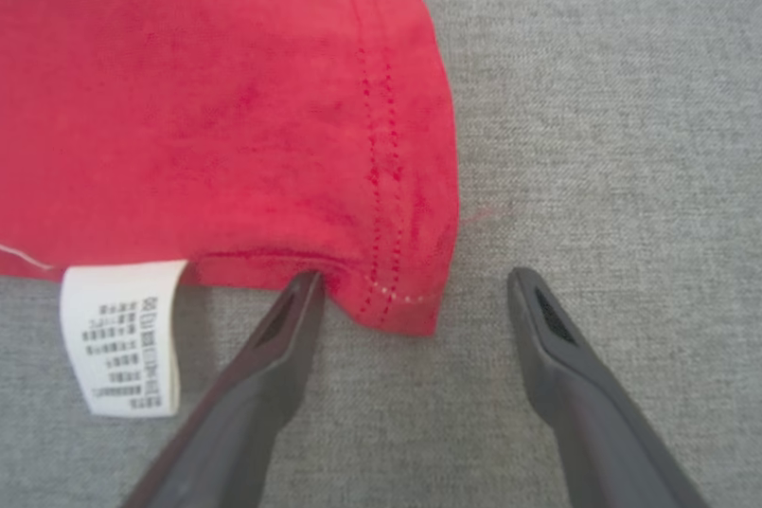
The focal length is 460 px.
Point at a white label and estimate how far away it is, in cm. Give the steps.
Position in the image: (116, 298)
Edges: (123, 265), (123, 416)
Size in pixels = 416 - 265 = 151 px
True size ~ 3.2 cm
Distance = focal length * true size / size in pixels = 460 * 3.2 / 151 = 9.7 cm
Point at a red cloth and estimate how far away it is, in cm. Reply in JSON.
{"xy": [138, 81], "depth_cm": 10.6}
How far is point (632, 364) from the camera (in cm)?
10.0
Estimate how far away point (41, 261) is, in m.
0.101
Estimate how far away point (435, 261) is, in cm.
9.9
